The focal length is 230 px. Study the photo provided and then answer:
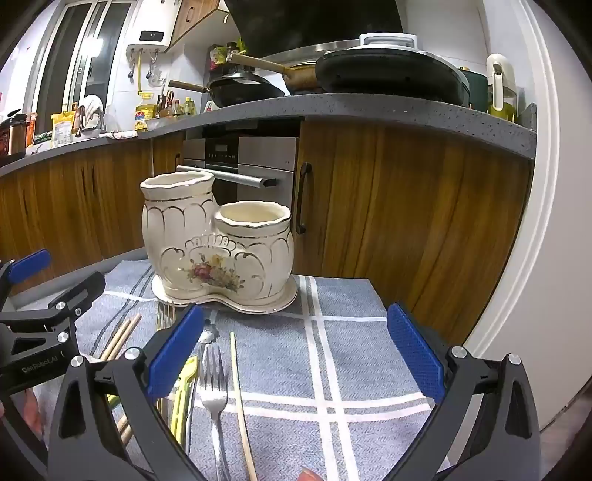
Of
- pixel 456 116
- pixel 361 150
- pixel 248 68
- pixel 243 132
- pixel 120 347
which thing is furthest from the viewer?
pixel 248 68

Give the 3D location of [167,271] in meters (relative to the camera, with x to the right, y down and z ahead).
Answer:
(-0.133, 0.030, 0.213)

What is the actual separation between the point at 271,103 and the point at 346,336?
456 mm

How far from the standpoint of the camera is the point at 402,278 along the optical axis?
37.7 cm

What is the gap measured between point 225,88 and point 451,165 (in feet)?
3.021

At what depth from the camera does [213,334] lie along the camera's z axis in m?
0.222

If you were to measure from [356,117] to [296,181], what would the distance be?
0.194m

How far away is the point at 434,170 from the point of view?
29.2 centimetres

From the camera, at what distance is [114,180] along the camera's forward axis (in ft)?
3.048

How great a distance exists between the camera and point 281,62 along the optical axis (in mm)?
976

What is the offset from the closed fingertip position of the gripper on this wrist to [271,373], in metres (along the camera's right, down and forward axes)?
(-0.022, 0.086, 0.059)

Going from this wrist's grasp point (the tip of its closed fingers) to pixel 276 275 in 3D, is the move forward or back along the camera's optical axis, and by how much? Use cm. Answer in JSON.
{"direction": "forward", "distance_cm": 10.1}

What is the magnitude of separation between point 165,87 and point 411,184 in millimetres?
1793

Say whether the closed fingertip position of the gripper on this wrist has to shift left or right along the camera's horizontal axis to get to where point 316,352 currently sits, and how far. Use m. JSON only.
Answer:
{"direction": "right", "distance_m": 0.023}

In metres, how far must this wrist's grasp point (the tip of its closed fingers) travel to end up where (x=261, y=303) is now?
0.124

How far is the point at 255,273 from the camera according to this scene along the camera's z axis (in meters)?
0.217

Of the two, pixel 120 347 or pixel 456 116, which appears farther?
pixel 456 116

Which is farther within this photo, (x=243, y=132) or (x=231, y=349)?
(x=243, y=132)

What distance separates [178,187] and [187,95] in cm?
164.7

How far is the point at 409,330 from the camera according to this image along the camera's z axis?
0.084 meters

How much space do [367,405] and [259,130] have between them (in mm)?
713

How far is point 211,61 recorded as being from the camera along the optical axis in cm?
111.1

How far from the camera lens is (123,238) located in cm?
107.9

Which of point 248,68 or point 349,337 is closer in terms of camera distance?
point 349,337

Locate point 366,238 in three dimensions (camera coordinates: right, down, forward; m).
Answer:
(0.135, -0.007, 0.407)

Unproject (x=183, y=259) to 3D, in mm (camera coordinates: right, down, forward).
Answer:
(-110, 17, 210)

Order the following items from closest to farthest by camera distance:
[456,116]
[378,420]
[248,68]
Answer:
[378,420] → [456,116] → [248,68]
